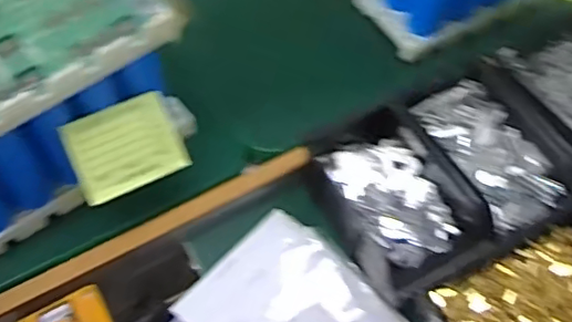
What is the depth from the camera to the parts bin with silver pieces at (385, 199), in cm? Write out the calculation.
Edges: (341, 127), (445, 268)
Physical span across the line of sight ≈ 16.7 cm
Apparent span = √((445 − 341)² + (268 − 127)²) = 175 px
Focal length ≈ 620 px
Depth = focal length × physical span / apparent span = 620 × 16.7 / 175 = 59.2 cm
